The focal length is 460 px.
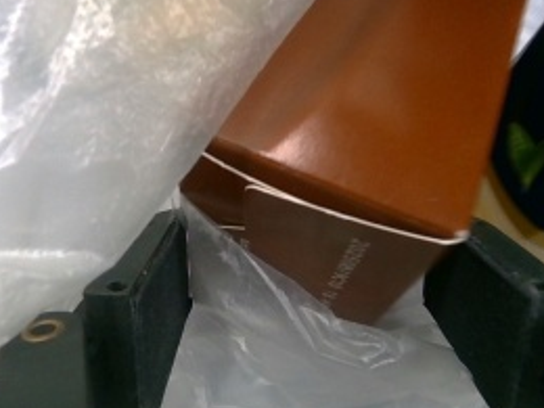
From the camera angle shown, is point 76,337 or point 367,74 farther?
point 367,74

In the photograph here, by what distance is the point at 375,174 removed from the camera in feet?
0.250

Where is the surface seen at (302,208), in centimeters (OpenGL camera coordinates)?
(0.5, -0.1, -7.9)

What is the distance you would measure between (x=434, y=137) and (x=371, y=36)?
2.4cm

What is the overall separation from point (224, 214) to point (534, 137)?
0.062m

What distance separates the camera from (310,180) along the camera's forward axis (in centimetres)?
7.5

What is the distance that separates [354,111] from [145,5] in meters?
0.118

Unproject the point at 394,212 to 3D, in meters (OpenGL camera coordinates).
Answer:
(0.020, -0.001, -0.074)

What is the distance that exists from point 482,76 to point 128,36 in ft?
0.394

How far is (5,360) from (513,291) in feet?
0.243

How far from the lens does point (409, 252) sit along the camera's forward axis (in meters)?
0.079

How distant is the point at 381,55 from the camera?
88 millimetres

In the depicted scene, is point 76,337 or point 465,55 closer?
point 76,337

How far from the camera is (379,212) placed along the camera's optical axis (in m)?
0.074

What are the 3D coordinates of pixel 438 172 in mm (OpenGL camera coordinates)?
(28, 5, -78)

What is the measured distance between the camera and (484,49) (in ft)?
0.290

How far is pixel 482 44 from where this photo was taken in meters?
0.089

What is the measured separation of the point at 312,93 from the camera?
3.27 inches

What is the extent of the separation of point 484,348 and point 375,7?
6.8cm

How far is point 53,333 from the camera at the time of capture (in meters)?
0.066
